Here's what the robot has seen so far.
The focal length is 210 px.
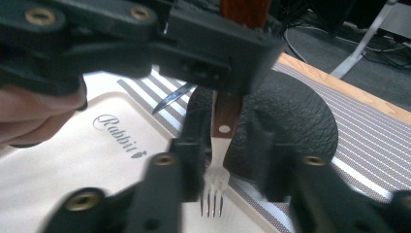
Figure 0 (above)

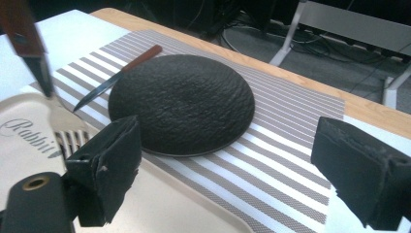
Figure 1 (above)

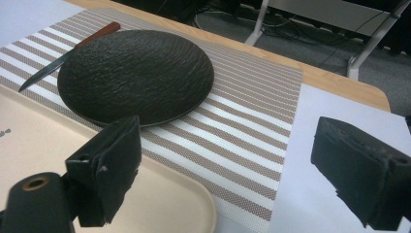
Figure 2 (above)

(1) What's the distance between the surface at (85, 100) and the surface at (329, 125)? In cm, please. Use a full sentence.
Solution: The Euclidean distance from the surface at (85, 100) to the surface at (329, 125) measures 26.6 centimeters.
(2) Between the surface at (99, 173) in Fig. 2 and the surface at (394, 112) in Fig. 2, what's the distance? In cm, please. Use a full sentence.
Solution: From the surface at (99, 173) in Fig. 2 to the surface at (394, 112) in Fig. 2 it is 171.1 centimeters.
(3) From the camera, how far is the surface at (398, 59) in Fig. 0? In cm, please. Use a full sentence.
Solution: The depth of the surface at (398, 59) in Fig. 0 is 148.8 centimeters.
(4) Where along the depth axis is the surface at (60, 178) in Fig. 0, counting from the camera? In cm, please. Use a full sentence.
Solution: The camera sees the surface at (60, 178) in Fig. 0 at a depth of 25.2 centimeters.
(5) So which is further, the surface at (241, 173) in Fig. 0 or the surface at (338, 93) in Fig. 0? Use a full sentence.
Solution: Out of the surface at (241, 173) in Fig. 0 and the surface at (338, 93) in Fig. 0, the one further from the camera is the surface at (338, 93) in Fig. 0.
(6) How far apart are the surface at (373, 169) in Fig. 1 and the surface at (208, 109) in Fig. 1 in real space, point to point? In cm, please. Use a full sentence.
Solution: The distance from the surface at (373, 169) in Fig. 1 to the surface at (208, 109) in Fig. 1 is 25.2 centimeters.
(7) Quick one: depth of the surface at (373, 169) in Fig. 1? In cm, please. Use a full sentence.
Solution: The scene depth at the surface at (373, 169) in Fig. 1 is 6.3 centimeters.
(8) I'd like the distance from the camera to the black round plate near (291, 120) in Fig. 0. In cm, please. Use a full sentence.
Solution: Measured from the camera, the black round plate near (291, 120) in Fig. 0 is 30.5 centimeters away.
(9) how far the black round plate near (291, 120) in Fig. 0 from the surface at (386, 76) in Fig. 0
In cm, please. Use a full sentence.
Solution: The straight-line distance between the black round plate near (291, 120) in Fig. 0 and the surface at (386, 76) in Fig. 0 is 153.0 centimeters.
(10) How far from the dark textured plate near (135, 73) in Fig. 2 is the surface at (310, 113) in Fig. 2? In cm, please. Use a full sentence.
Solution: A straight line from the surface at (310, 113) in Fig. 2 to the dark textured plate near (135, 73) in Fig. 2 would be 26.4 centimeters long.
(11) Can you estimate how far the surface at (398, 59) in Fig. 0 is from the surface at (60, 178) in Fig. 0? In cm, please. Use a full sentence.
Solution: Taking depth into account, the surface at (60, 178) in Fig. 0 and the surface at (398, 59) in Fig. 0 are 203.9 centimeters apart.
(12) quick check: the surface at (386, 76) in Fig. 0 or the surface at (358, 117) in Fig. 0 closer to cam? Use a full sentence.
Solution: Between the surface at (386, 76) in Fig. 0 and the surface at (358, 117) in Fig. 0, the one more in the foreground is the surface at (358, 117) in Fig. 0.
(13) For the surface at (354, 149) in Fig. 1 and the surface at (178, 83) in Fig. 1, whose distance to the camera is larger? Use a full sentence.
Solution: Of the surface at (354, 149) in Fig. 1 and the surface at (178, 83) in Fig. 1, the one farther from the camera is the surface at (178, 83) in Fig. 1.
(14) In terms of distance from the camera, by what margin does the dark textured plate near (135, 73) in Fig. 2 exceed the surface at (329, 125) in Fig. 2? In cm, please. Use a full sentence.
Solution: From the camera, the dark textured plate near (135, 73) in Fig. 2 is more distant than the surface at (329, 125) in Fig. 2 by 23.0 centimeters.
